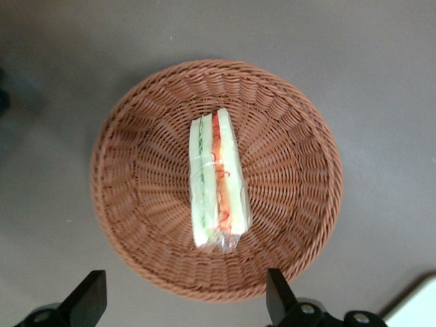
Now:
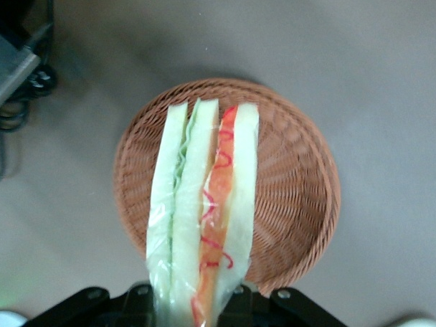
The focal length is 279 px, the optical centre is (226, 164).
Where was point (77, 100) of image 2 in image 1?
[35, 118]
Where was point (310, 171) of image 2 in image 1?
[302, 142]
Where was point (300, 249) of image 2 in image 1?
[309, 227]
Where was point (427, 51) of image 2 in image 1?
[389, 5]
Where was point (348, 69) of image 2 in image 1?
[318, 35]
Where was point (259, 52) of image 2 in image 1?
[227, 32]
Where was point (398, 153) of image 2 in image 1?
[382, 109]
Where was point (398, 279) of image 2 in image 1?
[407, 237]
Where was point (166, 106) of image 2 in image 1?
[139, 101]
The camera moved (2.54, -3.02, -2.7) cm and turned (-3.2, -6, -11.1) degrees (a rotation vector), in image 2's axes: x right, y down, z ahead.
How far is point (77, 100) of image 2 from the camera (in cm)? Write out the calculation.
Match in image 1: (35, 118)
Lens distortion: small
Without the rotation = (35, 118) rotated by (3.2, 6, 11.1) degrees = (86, 74)
Parallax in y = 74 − 100 = -26 px
Pixels from centre = 74 − 164 = -90 px
Depth = (focal length × move down − pixels from centre × move ahead) ÷ parallax = (279 × (-3.02) − (-90) × (-2.7)) ÷ (-26) = (-842.58 − 243) ÷ (-26) = -1085.58 ÷ (-26) = 41.8 cm
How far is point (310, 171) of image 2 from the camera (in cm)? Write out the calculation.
Match in image 1: (302, 142)
Lens distortion: small
Without the rotation = (302, 142) rotated by (3.2, 6, 11.1) degrees = (339, 144)
Parallax in x = 339 − 310 = 29 px
Pixels from centre = 339 − 226 = 113 px
Depth = (focal length × move right − pixels from centre × move ahead) ÷ parallax = (279 × 2.54 − 113 × (-2.7)) ÷ 29 = (708.66 − (-305.1)) ÷ 29 = 1013.76 ÷ 29 = 35.0 cm
